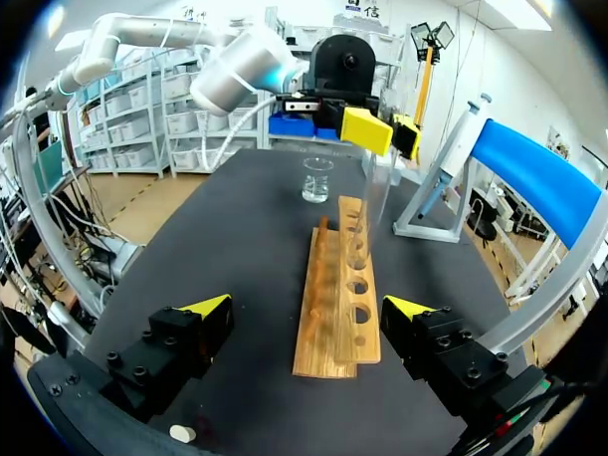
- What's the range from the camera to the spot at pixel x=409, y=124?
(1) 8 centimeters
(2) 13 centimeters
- 2
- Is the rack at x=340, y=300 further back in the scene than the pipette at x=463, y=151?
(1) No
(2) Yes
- 1
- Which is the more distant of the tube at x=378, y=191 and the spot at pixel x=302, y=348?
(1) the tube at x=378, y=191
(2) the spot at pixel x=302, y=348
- 2
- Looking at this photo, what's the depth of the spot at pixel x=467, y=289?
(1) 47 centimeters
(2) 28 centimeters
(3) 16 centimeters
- 2
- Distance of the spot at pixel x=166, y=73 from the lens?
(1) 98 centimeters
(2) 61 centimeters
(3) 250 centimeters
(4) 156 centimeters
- 4
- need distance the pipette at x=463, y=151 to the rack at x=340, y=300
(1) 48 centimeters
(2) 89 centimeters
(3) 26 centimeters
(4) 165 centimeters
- 3
